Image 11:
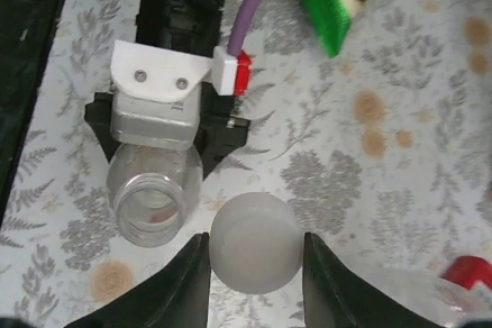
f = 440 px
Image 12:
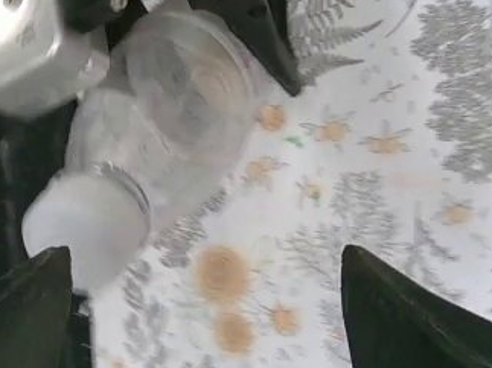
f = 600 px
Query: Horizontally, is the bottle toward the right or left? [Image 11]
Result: left
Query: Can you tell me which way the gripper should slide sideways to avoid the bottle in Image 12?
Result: right
